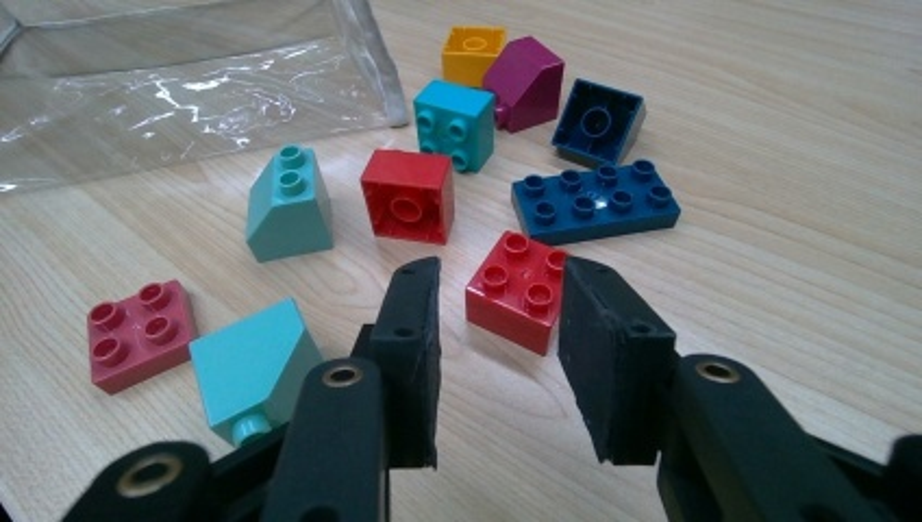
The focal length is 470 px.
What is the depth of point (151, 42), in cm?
31.8
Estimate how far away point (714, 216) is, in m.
0.20
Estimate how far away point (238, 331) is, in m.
0.14
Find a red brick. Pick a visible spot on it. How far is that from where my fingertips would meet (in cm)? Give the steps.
Where the fingertips would meet: pixel (497, 288), depth ≈ 11.2 cm
Red brick: pixel (518, 286), depth ≈ 15.9 cm
Forward = object depth - fingertip depth = 15.9 - 11.2 = 4.7 cm
Right of the fingertips ≈ 1.1 cm
Down from the fingertips ≈ 0.2 cm
Total distance = sqrt(forward^2 + right^2 + down^2) = sqrt(4.7^2 + 1.1^2 + 0.2^2) = 4.8 cm
